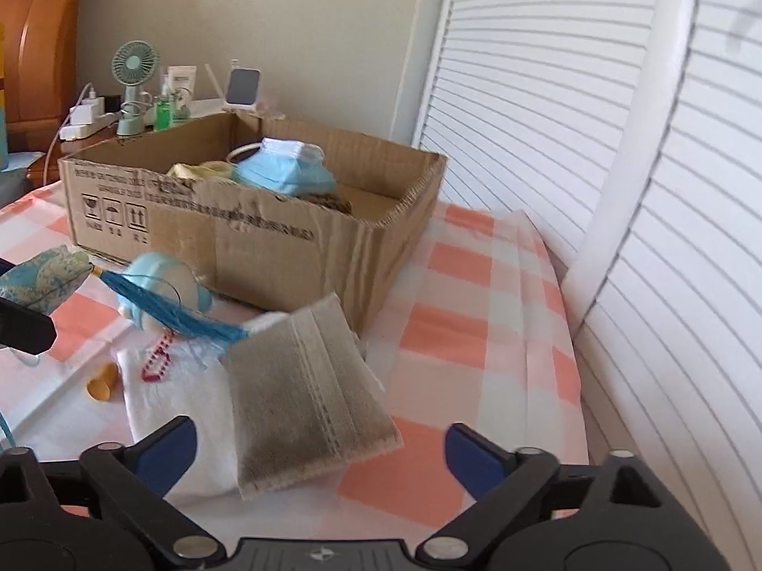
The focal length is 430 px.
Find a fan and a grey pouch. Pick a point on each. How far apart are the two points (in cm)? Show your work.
Fan: at (135, 62), depth ≈ 70.7 cm
Grey pouch: at (308, 414), depth ≈ 16.6 cm
Gap in the image plane ≈ 70.5 cm
Depth gap = 70.7 − 16.6 = 54.1 cm
Distance = √(gap in the image plane² + depth gap²) = √(70.5² + 54.1²) = 88.9 cm
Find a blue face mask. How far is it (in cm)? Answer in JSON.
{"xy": [290, 168], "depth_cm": 34.4}
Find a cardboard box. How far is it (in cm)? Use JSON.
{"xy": [258, 247], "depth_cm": 23.8}
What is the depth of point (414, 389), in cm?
23.0
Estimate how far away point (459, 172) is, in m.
0.75
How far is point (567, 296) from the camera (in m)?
0.37
